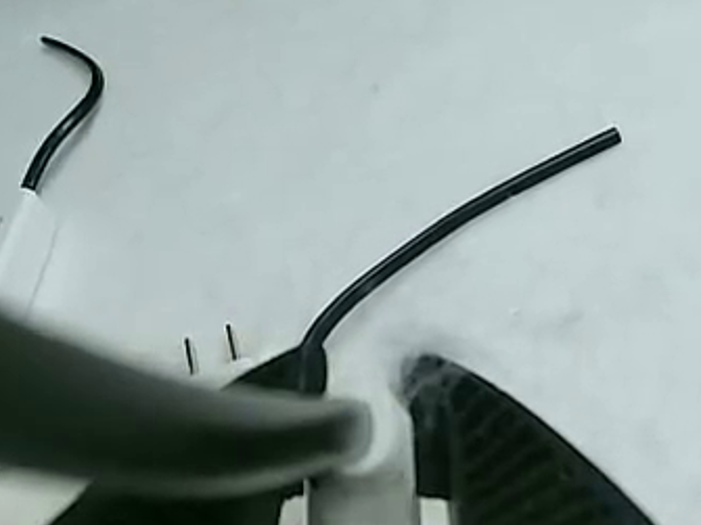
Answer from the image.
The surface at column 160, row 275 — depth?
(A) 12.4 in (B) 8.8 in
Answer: A
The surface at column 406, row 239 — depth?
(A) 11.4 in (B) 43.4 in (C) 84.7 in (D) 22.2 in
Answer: A
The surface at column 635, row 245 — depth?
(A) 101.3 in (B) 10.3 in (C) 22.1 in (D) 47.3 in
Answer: B
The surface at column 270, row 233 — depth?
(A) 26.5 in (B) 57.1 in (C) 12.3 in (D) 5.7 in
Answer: C
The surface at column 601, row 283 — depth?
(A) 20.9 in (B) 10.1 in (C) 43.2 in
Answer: B
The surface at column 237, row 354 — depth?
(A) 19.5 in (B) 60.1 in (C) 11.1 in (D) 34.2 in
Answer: C
